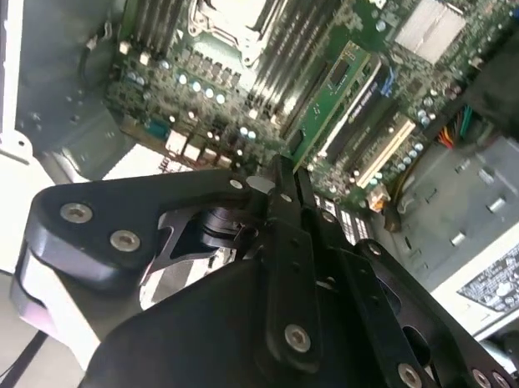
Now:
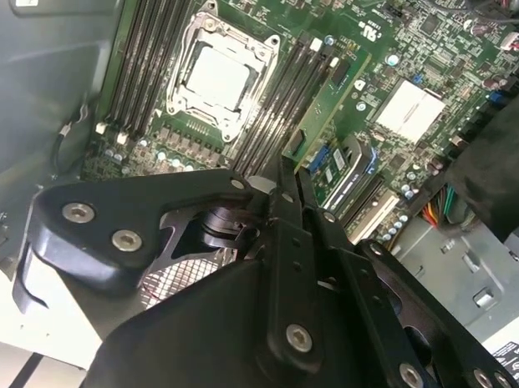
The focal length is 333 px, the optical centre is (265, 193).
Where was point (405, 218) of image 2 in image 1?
[420, 146]
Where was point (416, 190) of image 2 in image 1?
[433, 116]
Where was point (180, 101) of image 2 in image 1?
[202, 20]
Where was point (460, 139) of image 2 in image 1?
[480, 61]
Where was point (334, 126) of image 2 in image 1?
[354, 44]
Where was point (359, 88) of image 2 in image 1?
[380, 5]
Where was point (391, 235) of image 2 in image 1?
[406, 165]
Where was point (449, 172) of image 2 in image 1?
[467, 92]
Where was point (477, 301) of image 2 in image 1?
[490, 207]
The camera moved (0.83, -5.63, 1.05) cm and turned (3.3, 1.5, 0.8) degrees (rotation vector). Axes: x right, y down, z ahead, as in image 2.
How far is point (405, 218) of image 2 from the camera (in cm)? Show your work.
Same point in image 1: (420, 146)
Lens distortion: small
Without the rotation = (420, 146) rotated by (-3.3, -1.5, -0.8) degrees = (408, 164)
Disparity in y = 164 − 218 = -54 px
Pixels from centre = 164 − 193 = -29 px
Depth = (focal length × move down − pixels from centre × move ahead) ÷ disparity = (333 × (-5.63) − (-29) × 1.05) ÷ (-54) = (-1874.79 − (-30.45)) ÷ (-54) = -1844.34 ÷ (-54) = 34.2 cm
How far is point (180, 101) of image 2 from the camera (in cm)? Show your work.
Same point in image 1: (202, 20)
Lens distortion: small
Without the rotation = (202, 20) rotated by (-3.3, -1.5, -0.8) degrees = (193, 44)
Disparity in y = 44 − 101 = -57 px
Pixels from centre = 44 − 193 = -149 px
Depth = (focal length × move down − pixels from centre × move ahead) ÷ disparity = (333 × (-5.63) − (-149) × 1.05) ÷ (-57) = (-1874.79 − (-156.45)) ÷ (-57) = -1718.34 ÷ (-57) = 30.1 cm
